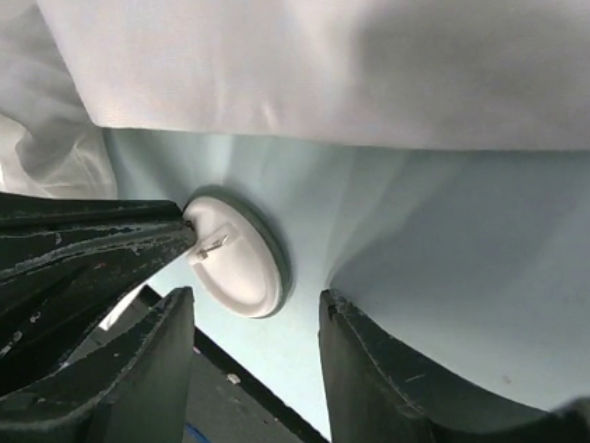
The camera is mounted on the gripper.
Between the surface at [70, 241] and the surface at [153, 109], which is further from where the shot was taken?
The surface at [70, 241]
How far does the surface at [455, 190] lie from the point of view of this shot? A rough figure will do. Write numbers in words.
Eleven centimetres
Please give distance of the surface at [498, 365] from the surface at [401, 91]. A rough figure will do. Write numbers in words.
Seven centimetres
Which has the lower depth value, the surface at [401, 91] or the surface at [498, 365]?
The surface at [401, 91]
